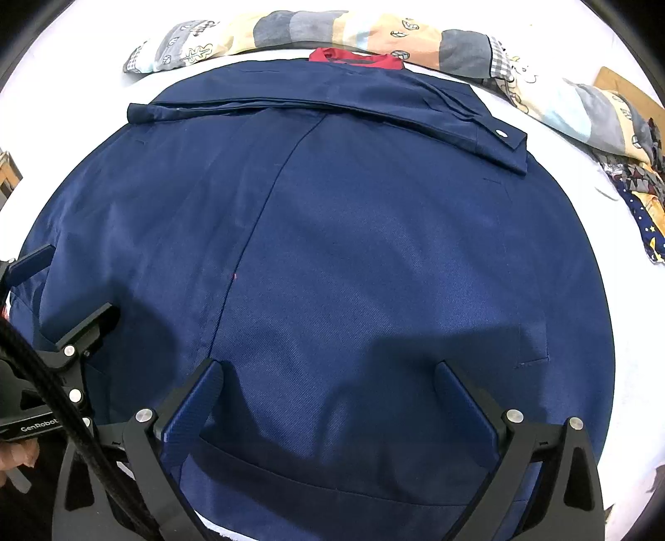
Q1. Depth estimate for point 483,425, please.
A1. 6.1 cm.

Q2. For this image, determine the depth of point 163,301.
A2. 11.2 cm.

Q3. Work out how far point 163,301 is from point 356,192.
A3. 12.1 cm.

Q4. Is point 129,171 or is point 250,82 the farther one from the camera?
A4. Point 250,82.

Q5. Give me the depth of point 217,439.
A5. 8.8 cm.

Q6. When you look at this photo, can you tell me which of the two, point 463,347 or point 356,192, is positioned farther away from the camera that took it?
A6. Point 356,192.

